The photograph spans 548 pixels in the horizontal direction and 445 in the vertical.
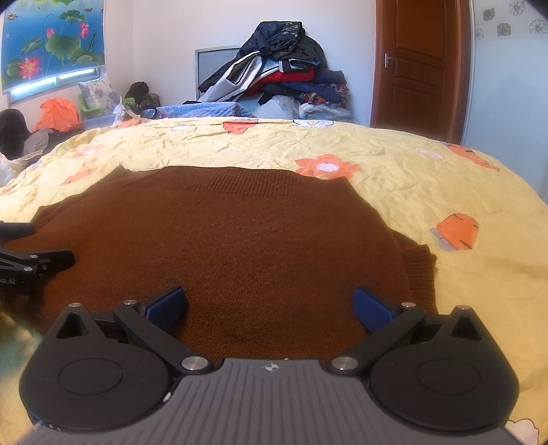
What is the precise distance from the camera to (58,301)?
0.118 metres

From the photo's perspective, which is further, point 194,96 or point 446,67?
point 194,96

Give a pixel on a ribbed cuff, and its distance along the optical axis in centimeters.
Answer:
(419, 270), 13.7 centimeters

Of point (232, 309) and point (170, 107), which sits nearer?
point (232, 309)

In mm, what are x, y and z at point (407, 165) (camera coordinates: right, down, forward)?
(223, -105, 366)

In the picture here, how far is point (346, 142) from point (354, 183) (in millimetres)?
192

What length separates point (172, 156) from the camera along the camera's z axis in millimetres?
403

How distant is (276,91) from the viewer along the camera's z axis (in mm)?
1765

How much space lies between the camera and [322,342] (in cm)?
10.9

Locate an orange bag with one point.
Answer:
(58, 114)

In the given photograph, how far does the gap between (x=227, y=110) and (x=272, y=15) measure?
5.686 feet

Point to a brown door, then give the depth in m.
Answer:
(418, 64), 1.686 m

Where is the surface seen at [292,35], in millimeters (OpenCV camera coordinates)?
(169, -1532, 1590)

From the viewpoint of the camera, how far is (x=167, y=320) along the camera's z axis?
0.100 meters

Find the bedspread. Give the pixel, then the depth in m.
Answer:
(427, 177), 0.325 m

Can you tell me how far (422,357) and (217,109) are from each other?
101.6 cm

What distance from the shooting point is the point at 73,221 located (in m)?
0.190

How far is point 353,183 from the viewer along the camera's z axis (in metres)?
0.303

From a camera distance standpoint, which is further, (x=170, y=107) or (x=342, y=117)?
(x=342, y=117)

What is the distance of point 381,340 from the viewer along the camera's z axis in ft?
0.213

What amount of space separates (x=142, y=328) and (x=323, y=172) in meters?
0.307
